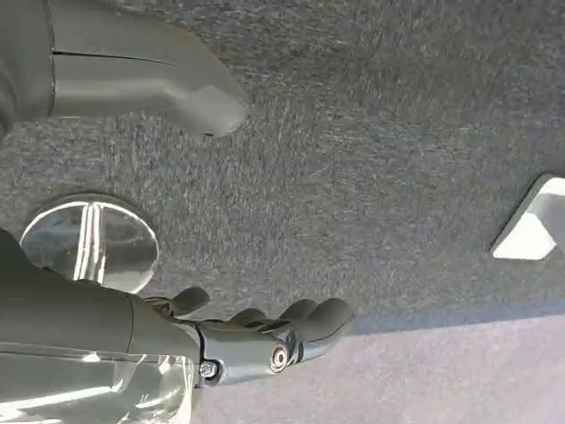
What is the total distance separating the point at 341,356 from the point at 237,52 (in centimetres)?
122.5

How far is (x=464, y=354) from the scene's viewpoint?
1863mm

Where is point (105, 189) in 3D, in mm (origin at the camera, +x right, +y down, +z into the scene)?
(-411, -52, 853)

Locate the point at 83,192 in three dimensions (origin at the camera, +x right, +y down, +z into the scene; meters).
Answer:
(-0.456, -0.046, 0.838)

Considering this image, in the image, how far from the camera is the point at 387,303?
1.44 metres

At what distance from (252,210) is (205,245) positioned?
16.0 cm

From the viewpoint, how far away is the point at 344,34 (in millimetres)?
844

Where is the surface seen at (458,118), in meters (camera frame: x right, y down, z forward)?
(0.477, -0.254, 1.082)

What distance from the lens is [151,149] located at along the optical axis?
0.84 metres

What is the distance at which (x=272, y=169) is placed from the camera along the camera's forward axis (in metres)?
0.97

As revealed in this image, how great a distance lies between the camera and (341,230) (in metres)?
1.17

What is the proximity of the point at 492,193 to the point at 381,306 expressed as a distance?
0.54m

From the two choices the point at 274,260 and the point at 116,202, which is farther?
the point at 274,260

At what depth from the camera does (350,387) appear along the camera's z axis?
66.99 inches

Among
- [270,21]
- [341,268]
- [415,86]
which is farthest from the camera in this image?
[341,268]

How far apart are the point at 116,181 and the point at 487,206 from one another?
3.815 feet

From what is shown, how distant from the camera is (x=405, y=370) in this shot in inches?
69.71

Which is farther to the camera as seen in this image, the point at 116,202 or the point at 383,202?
the point at 383,202

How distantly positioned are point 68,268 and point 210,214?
0.38 m

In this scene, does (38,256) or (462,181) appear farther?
(462,181)

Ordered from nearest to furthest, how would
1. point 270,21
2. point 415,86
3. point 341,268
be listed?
point 270,21
point 415,86
point 341,268

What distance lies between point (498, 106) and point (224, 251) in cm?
85.9

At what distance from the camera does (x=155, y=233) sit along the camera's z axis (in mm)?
959
